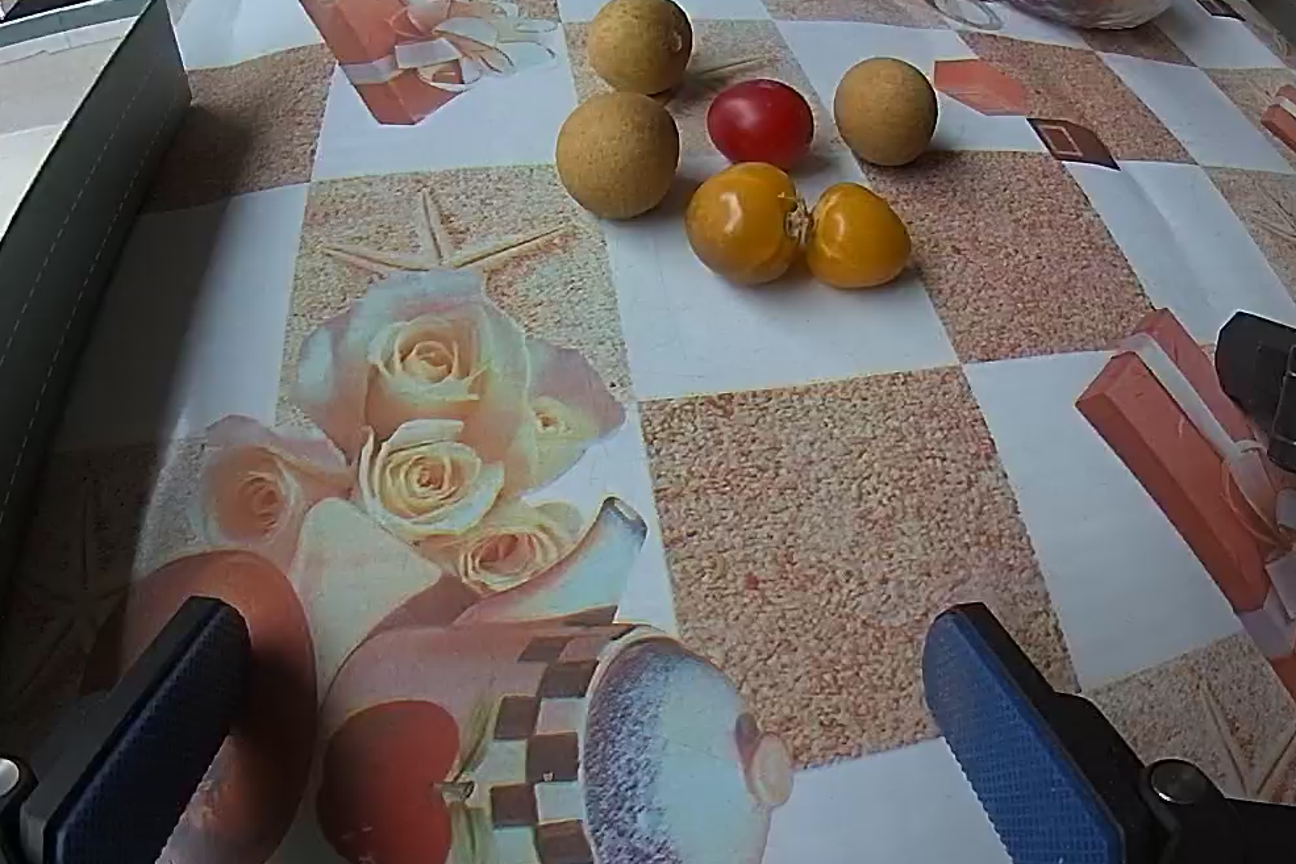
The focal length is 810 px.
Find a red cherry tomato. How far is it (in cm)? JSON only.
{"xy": [757, 120], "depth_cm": 16.5}
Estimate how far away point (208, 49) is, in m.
0.216
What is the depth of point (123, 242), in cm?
16.0
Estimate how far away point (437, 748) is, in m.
0.103
